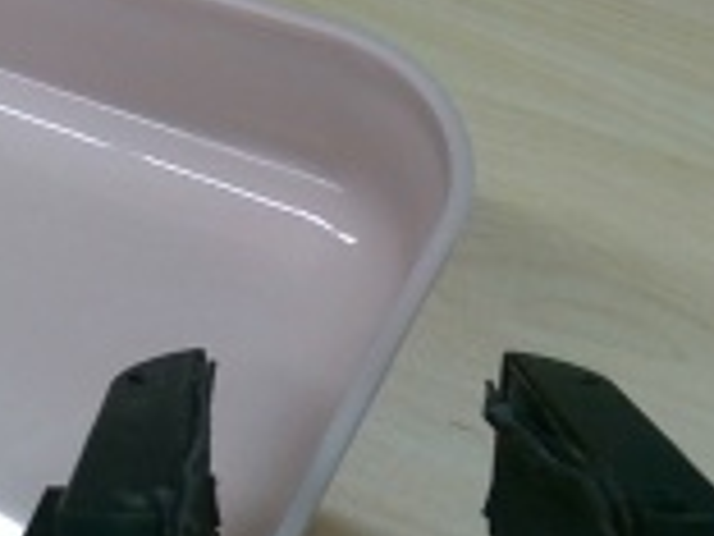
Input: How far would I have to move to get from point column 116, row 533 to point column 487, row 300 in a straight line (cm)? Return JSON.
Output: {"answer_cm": 15.9}
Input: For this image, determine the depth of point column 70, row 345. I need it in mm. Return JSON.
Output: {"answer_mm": 187}
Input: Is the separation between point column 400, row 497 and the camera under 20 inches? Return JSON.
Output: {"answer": true}
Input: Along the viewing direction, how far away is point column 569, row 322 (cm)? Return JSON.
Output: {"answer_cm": 22.1}
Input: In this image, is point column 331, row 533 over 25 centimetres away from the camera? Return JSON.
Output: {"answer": false}
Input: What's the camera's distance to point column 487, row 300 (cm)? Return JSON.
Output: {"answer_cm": 22.4}
